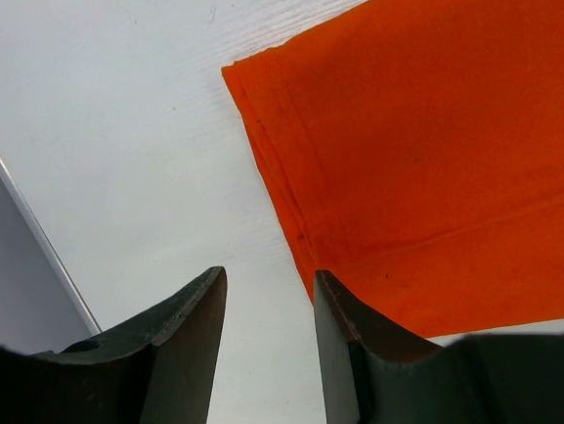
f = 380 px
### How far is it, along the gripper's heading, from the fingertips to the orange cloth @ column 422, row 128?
9.1 centimeters more.

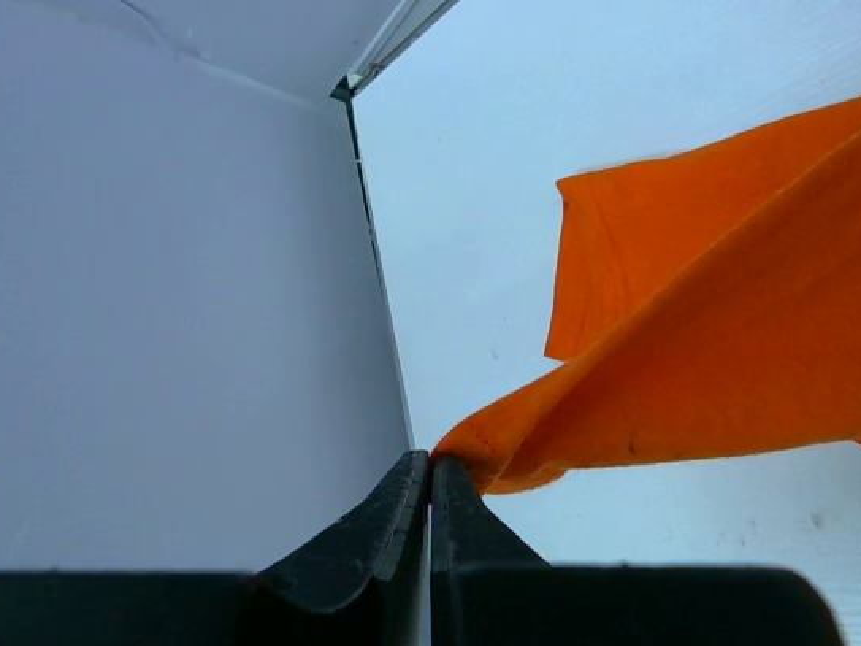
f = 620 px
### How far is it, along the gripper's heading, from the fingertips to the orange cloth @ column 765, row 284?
9.5 centimeters more.

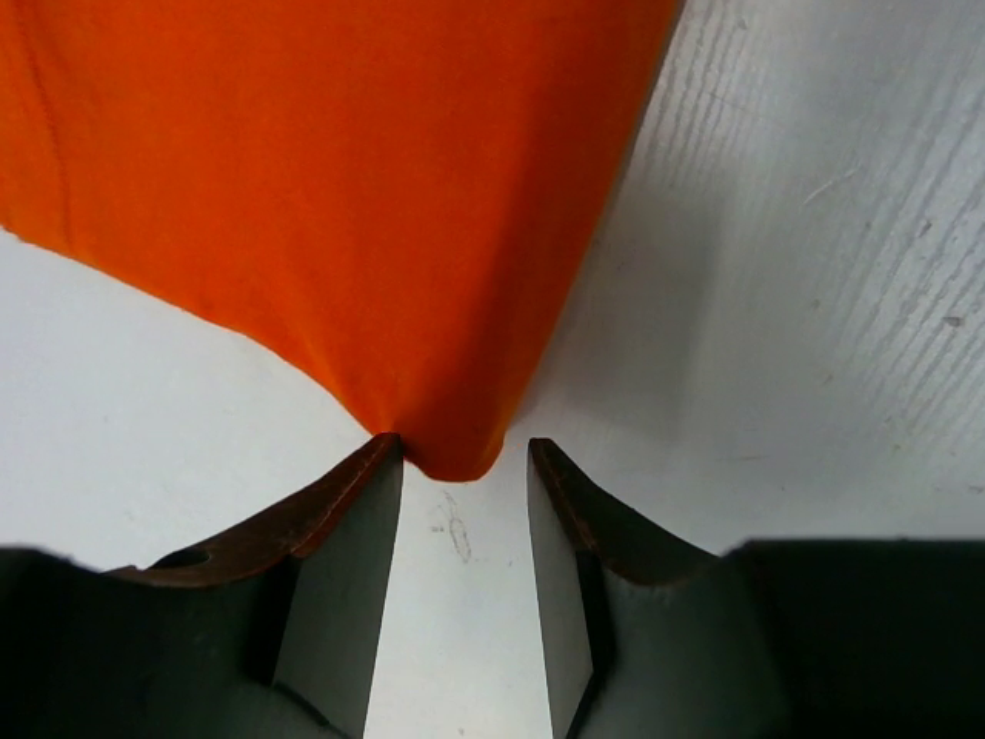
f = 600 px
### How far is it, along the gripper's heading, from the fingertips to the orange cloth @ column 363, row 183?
4.7 centimeters more.

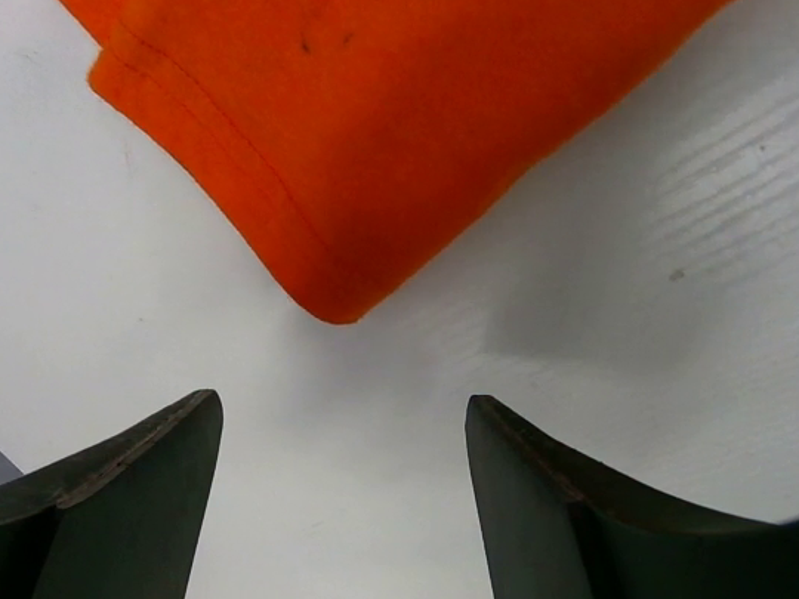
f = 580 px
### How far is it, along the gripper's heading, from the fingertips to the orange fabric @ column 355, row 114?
4.1 centimeters more.

